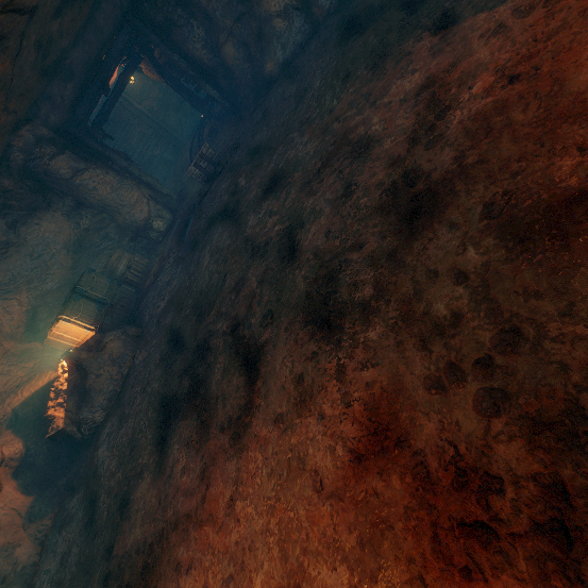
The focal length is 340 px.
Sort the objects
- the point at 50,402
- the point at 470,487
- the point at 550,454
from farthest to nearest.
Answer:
the point at 50,402 > the point at 470,487 > the point at 550,454

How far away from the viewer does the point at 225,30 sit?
11.4 metres

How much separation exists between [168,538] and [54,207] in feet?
39.6

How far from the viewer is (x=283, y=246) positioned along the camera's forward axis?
560 centimetres

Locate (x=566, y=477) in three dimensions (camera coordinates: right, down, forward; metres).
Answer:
(1.41, 0.95, 1.76)

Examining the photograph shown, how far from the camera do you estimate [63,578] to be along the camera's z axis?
5946mm

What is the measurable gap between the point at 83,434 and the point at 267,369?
7.08 meters

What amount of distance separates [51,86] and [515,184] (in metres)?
13.2

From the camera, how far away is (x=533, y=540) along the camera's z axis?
5.63ft

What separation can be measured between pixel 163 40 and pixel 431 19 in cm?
1040

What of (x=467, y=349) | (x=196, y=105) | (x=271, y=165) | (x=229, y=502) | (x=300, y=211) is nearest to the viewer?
(x=467, y=349)

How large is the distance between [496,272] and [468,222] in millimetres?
625

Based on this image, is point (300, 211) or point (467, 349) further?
point (300, 211)

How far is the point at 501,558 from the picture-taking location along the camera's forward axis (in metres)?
1.80

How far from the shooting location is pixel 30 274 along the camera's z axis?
1167 centimetres

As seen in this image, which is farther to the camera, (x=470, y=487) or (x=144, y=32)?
(x=144, y=32)

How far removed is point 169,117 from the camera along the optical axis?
68.1 ft

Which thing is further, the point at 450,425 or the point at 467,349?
the point at 467,349

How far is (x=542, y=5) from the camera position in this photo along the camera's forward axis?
378cm

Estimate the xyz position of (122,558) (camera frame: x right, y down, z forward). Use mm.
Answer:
(-2469, 3820, 4691)

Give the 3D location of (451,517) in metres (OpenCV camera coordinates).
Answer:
(0.98, 1.39, 2.09)

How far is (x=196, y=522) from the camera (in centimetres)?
395

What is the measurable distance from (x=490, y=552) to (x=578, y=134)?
300cm
